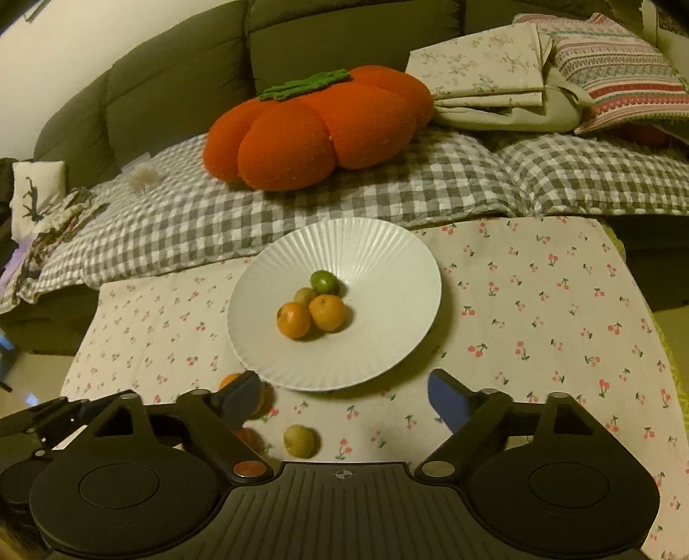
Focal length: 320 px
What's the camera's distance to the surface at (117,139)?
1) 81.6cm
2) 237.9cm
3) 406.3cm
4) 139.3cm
1) 81.6cm
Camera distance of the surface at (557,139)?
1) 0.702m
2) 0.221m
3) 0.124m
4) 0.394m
4) 0.394m
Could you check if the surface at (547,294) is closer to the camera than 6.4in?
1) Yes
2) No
2) No
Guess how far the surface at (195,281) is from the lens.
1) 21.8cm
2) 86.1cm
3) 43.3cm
3) 43.3cm
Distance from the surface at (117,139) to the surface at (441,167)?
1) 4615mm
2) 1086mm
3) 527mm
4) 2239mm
2) 1086mm
